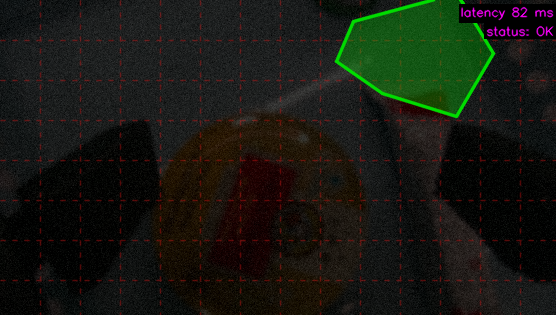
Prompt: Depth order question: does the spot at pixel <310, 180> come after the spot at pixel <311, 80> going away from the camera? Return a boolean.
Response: false

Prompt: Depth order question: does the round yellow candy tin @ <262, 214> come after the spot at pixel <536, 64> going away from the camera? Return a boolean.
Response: false

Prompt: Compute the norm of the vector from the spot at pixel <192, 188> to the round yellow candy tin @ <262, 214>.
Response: The round yellow candy tin @ <262, 214> lies at a distance from the spot at pixel <192, 188> of about 1.0 in.

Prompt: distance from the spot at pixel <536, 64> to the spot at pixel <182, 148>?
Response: The spot at pixel <536, 64> and the spot at pixel <182, 148> are 5.5 in apart.

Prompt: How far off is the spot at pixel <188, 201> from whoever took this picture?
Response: The spot at pixel <188, 201> has a depth from the camera of 3.6 in.

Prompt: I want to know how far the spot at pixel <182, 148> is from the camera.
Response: The distance from the camera to the spot at pixel <182, 148> is 3.6 in.

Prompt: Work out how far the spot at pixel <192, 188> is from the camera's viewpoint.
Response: The distance from the camera to the spot at pixel <192, 188> comes out to 3.6 in.

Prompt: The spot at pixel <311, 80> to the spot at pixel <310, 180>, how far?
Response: The real-world distance between the spot at pixel <311, 80> and the spot at pixel <310, 180> is approximately 2.0 in.

